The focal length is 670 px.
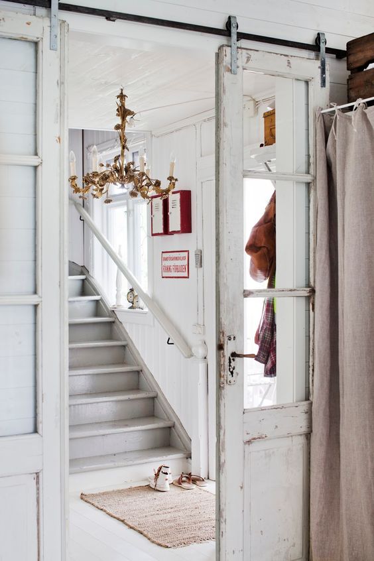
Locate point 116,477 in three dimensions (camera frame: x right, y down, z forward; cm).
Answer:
(-48, 134, 456)

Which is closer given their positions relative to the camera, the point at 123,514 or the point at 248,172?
the point at 248,172

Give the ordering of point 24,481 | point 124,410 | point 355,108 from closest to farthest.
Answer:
point 24,481
point 355,108
point 124,410

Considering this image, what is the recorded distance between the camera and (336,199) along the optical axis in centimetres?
294

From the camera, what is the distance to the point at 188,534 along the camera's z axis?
144 inches

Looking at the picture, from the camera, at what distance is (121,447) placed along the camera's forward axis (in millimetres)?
4883

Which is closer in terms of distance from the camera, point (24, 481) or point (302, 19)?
point (24, 481)

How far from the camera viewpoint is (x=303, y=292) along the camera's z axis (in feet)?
9.62

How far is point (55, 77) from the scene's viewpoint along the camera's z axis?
243cm

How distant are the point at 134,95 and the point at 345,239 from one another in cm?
206

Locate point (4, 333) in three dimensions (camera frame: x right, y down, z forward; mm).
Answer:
(-654, 189, 2396)

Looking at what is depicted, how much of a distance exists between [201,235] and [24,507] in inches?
108

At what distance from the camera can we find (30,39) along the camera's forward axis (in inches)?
94.6

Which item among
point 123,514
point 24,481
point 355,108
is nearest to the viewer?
point 24,481

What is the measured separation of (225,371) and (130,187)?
3927mm

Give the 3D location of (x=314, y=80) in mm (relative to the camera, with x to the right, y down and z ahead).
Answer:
(569, -891, 2984)

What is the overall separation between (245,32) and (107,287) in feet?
13.8

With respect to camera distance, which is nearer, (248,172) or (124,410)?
(248,172)

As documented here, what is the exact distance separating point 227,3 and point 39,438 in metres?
1.91

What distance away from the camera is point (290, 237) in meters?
2.97

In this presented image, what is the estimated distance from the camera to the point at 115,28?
2.58 m

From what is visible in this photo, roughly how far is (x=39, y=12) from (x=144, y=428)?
3.27m

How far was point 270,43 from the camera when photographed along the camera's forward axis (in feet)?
9.55
